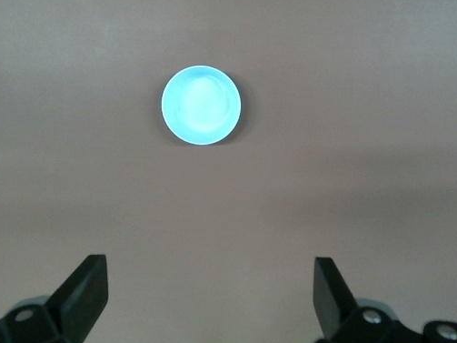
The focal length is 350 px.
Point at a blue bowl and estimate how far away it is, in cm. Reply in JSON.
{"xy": [202, 102], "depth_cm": 57.0}
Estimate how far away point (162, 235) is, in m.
0.604
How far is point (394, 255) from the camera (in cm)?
60.7
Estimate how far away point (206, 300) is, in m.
0.622
